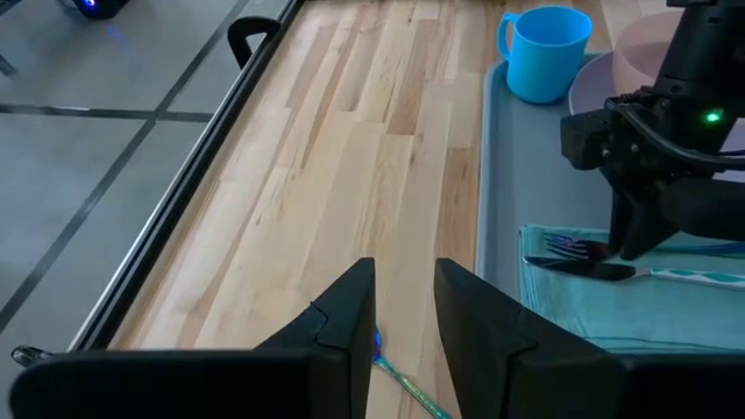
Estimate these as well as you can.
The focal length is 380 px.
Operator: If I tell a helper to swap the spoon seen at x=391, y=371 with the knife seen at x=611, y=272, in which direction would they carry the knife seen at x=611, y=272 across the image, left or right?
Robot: Left
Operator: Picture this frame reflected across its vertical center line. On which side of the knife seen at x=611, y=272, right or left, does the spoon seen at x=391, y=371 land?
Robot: Right
